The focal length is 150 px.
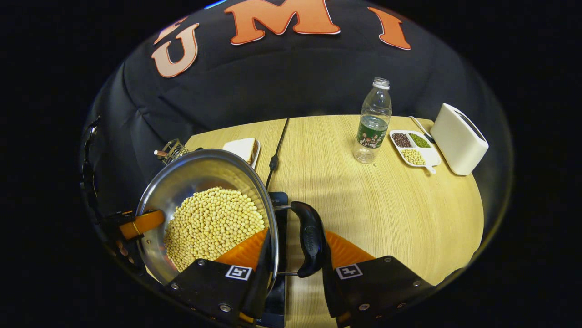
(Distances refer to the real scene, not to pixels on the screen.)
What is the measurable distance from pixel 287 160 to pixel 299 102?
0.289 meters

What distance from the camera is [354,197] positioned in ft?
0.902

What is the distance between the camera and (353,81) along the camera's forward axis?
0.395 metres

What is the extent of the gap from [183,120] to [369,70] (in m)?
0.873

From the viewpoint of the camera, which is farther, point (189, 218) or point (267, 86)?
point (267, 86)

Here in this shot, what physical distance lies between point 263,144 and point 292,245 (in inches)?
12.66

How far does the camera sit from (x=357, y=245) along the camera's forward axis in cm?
20.7

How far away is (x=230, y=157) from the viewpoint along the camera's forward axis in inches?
6.70

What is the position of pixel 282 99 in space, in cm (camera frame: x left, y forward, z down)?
(3.4, 48.7, -28.9)

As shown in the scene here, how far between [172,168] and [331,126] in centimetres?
45.0

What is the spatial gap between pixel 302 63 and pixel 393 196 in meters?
0.509

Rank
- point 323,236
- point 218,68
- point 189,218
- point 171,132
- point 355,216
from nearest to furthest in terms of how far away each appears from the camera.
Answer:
1. point 323,236
2. point 189,218
3. point 355,216
4. point 218,68
5. point 171,132

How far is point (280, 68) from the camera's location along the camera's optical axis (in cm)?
37.8

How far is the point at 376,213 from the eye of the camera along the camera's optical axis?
0.240m

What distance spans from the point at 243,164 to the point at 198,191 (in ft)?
0.453

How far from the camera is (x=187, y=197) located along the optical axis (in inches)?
8.25

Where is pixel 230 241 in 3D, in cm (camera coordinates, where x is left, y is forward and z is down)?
(8.5, 16.2, 11.7)

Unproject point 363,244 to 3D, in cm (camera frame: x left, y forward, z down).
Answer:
(-13.2, 20.5, 16.1)

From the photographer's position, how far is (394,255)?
0.168 m

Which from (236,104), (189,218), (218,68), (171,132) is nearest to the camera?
(189,218)

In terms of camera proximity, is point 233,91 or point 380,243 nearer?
point 380,243

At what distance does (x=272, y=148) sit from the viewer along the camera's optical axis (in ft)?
1.328
